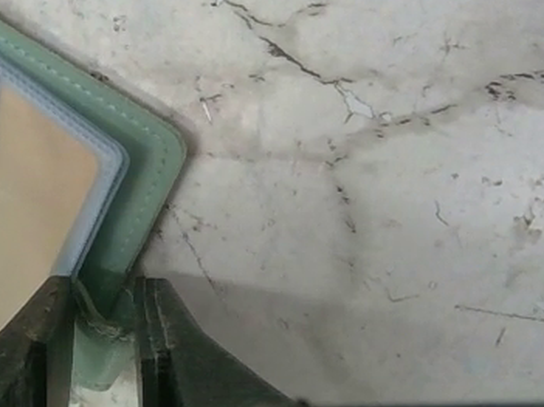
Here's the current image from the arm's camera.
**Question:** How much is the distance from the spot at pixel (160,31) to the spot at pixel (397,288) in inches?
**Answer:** Roughly 3 inches.

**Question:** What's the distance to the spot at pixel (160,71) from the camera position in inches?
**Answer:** Roughly 5 inches.

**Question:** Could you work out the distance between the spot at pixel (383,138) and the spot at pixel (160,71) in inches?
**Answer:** Roughly 2 inches.

